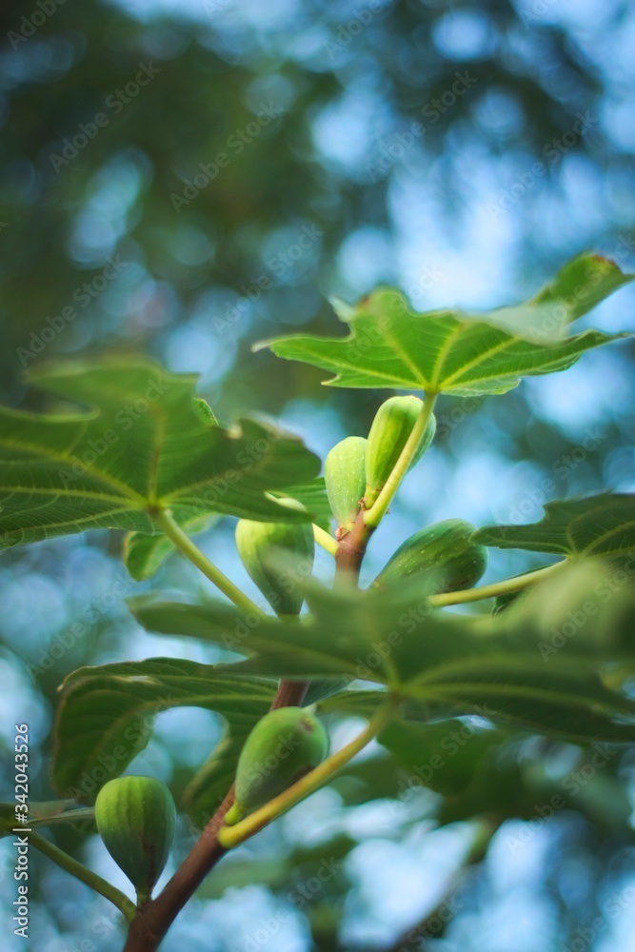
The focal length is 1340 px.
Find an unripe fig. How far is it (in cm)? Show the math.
Position in the image: (137, 827)
Edge pixels: (128, 777), (148, 898)
Size in the image = sqrt((148 - 128)^2 + (898 - 777)^2) = 123 px
Physical size ≈ 4.2 cm
Distance = focal length * physical size / size in the image = 1340 * 4.2 / 123 = 45.8 cm
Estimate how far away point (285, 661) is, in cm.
39.7
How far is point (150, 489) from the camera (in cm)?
47.2
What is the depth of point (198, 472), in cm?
46.4
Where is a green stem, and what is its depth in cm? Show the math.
Position in the image: (304, 784)
Edge pixels: (222, 845), (395, 704)
Size in the image = sqrt((395 - 222)^2 + (845 - 704)^2) = 223 px
Physical size ≈ 7.0 cm
Distance = focal length * physical size / size in the image = 1340 * 7.0 / 223 = 42.1 cm
